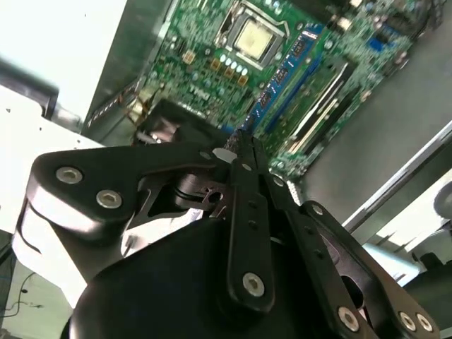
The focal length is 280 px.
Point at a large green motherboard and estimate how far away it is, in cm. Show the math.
Pixel: (263, 60)
Edge pixels: (143, 88), (372, 88)
Size in pixels = 372 - 143 = 229 px
True size ≈ 27.6 cm
Distance from the camera = focal length × true size / size in pixels = 280 × 27.6 / 229 = 33.7 cm
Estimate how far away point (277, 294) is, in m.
0.073
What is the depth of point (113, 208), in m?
0.070
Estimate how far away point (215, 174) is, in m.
0.117
